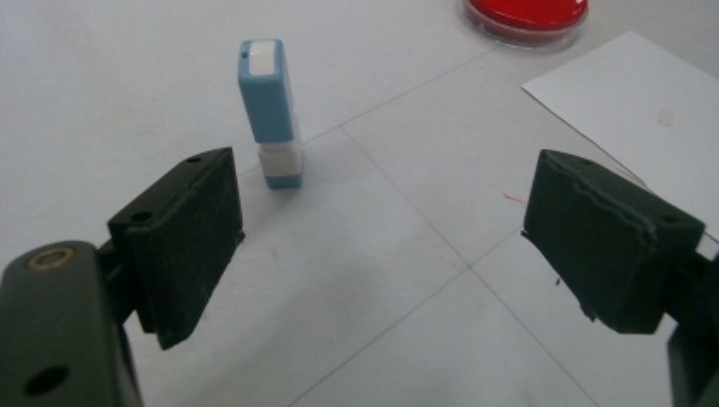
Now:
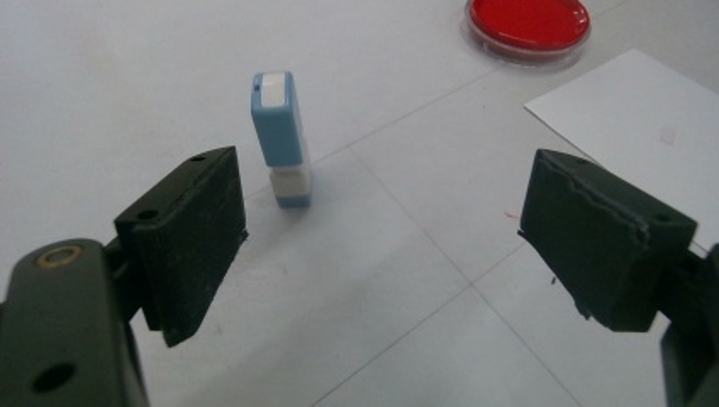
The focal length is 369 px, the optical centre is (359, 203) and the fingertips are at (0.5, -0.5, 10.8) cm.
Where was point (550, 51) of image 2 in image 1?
[547, 31]
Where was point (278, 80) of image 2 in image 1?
[268, 49]
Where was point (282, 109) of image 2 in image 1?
[272, 78]
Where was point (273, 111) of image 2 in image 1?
[262, 80]
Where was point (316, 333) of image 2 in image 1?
[308, 318]
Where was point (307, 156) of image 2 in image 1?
[298, 134]
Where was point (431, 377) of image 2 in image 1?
[429, 362]
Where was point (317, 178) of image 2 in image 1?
[309, 158]
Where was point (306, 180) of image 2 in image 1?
[297, 159]
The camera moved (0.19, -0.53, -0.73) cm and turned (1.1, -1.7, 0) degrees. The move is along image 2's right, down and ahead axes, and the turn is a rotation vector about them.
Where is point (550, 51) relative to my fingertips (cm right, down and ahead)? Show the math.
Match in image 1: (547, 31)
Lens distortion: small
Without the rotation = (547, 31) rotated by (-1.1, 1.7, 0) degrees = (559, 37)
Disparity in y = 37 - 51 = -14 px
Pixels from centre = 37 - 203 = -166 px
Depth = (focal length · move down - pixels from centre · move ahead) / disparity = (369 · (-0.53) - (-166) · (-0.73)) / (-14) = (-195.57 - 121.18) / (-14) = -316.75 / (-14) = 22.6 cm
Right of the camera = (x - centre x) · depth / focal length = (550 - 359) · 22.6 / 369 = 11.7 cm
Down from the camera = (y - centre y) · depth / focal length = (51 - 203) · 22.6 / 369 = -9.3 cm
Offset = (right, down, depth) - fingertips = (11.7, -9.3, 22.6) - (0.5, -0.5, 10.8) = (11.2, -8.8, 11.8) cm
If I closed now, would that point be between the fingertips? no
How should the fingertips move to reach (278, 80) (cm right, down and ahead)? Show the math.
Match in image 1: (268, 49)
Lens distortion: small
Without the rotation = (268, 49) rotated by (-1.1, 1.7, 0) degrees = (280, 58)
Disparity in y = 58 - 80 = -22 px
Pixels from centre = 58 - 203 = -145 px
Depth = (focal length · move down - pixels from centre · move ahead) / disparity = (369 · (-0.53) - (-145) · (-0.73)) / (-22) = (-195.57 - 105.85) / (-22) = -301.42 / (-22) = 13.7 cm
Right of the camera = (x - centre x) · depth / focal length = (278 - 359) · 13.7 / 369 = -3.0 cm
Down from the camera = (y - centre y) · depth / focal length = (80 - 203) · 13.7 / 369 = -4.6 cm
Offset = (right, down, depth) - fingertips = (-3.0, -4.6, 13.7) - (0.5, -0.5, 10.8) = (-3.5, -4.1, 2.9) cm
If I closed now, would that point be between the fingertips? no
